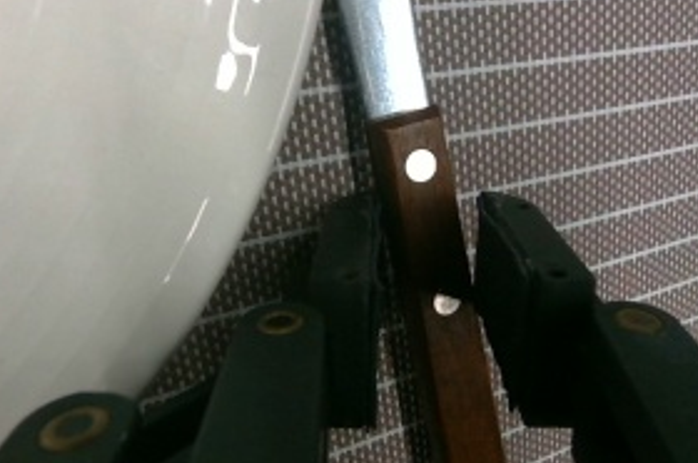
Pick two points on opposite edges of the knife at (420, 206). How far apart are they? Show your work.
Real span ≈ 1.1 cm
Opposite edges: (388, 213), (454, 200)
Span in the image = √((454 − 388)² + (213 − 200)²) = 67 px
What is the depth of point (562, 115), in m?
0.12
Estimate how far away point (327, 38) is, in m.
0.08
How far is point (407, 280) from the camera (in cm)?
9.0
